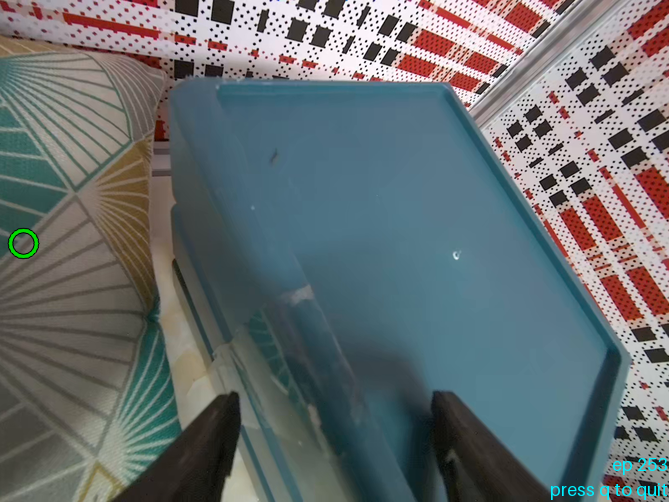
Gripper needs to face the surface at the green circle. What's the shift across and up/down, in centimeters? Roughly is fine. The offset is 14 centimeters left and 3 centimeters up.
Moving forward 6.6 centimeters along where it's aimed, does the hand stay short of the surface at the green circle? nope
